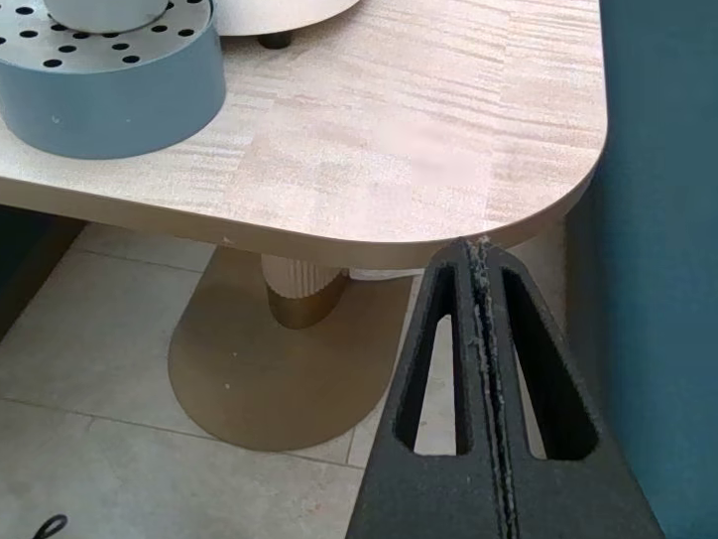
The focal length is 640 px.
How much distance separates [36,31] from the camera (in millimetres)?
325

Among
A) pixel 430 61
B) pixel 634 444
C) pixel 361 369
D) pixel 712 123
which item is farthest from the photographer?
pixel 361 369

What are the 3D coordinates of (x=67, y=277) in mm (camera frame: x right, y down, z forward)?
(-534, 16, 1216)

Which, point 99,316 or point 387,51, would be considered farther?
point 99,316

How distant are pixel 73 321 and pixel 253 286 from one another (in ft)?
1.027

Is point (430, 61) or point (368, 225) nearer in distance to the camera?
point (368, 225)

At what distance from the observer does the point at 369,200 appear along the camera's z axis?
329 millimetres

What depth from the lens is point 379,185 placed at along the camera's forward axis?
0.336 m

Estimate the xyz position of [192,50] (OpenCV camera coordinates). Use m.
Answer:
(-0.083, -0.110, 0.331)

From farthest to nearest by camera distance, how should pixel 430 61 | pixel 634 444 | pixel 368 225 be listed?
1. pixel 634 444
2. pixel 430 61
3. pixel 368 225

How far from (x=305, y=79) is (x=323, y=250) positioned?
5.48 inches

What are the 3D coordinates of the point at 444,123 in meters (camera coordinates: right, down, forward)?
(0.051, -0.086, 0.374)

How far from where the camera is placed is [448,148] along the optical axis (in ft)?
1.178

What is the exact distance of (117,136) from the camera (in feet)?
1.084

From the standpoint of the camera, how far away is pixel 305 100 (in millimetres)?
385

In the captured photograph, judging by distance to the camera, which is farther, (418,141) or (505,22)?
(505,22)

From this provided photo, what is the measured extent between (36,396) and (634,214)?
0.946 meters

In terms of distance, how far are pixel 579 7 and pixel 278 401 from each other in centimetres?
76.5

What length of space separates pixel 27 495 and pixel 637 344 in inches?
34.25

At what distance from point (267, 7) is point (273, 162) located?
10.9 centimetres

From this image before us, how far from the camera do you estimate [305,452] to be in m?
0.992

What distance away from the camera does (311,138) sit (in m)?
0.362

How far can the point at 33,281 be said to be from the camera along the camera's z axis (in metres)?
1.161
